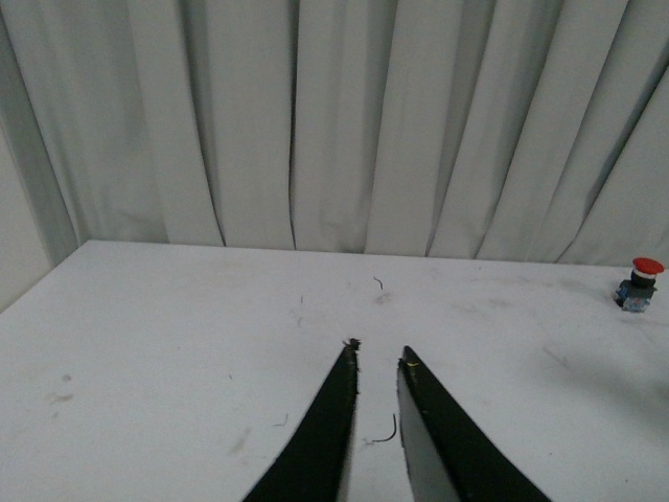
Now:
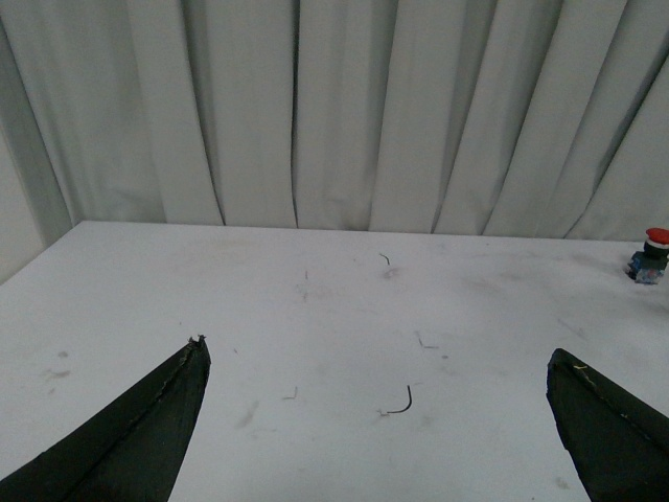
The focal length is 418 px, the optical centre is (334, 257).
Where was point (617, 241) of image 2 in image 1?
[607, 266]
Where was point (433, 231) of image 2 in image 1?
[427, 255]
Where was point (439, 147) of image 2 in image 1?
[432, 176]
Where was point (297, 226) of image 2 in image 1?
[295, 248]
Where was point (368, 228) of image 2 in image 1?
[364, 250]
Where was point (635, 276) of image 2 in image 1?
[622, 304]
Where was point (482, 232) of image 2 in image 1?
[475, 256]
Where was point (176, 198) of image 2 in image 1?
[177, 220]
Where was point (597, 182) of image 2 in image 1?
[587, 210]
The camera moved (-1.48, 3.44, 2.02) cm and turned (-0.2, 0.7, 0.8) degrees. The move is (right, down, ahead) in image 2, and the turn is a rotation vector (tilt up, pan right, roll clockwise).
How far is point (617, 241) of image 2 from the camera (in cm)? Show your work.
Match in image 1: (607, 266)
Lens distortion: small
Without the rotation = (607, 266) rotated by (0.2, -0.7, -0.8) degrees = (600, 261)
Disparity in y = 261 - 241 = 20 px
Pixels from centre = 261 - 257 = 4 px
Depth = (focal length * move down - pixels from centre * move ahead) / disparity = (418 * 3.44 - 4 * 2.02) / 20 = (1437.92 - 8.08) / 20 = 1429.84 / 20 = 71.5 cm
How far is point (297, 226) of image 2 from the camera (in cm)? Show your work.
Match in image 1: (295, 248)
Lens distortion: small
Without the rotation = (295, 248) rotated by (0.2, -0.7, -0.8) degrees = (290, 247)
Disparity in y = 247 - 226 = 21 px
Pixels from centre = 247 - 257 = -10 px
Depth = (focal length * move down - pixels from centre * move ahead) / disparity = (418 * 3.44 - (-10) * 2.02) / 21 = (1437.92 - (-20.2)) / 21 = 1458.12 / 21 = 69.4 cm
